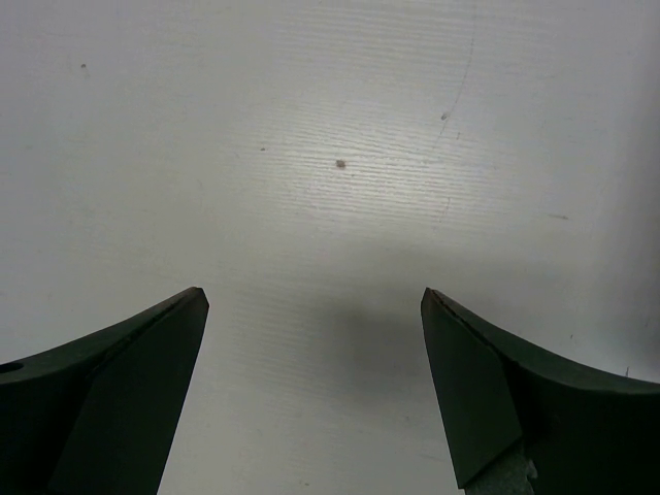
Question: Can you tell how far pixel x=621, y=203 is from the camera?
Answer: It's 9.6 inches away.

Question: 20 inches — is pixel x=102, y=92 closer than that to the camera? Reply YES or NO.
Answer: YES.

Question: What's the camera's distance to pixel x=472, y=244?
Answer: Looks like 10.3 inches.

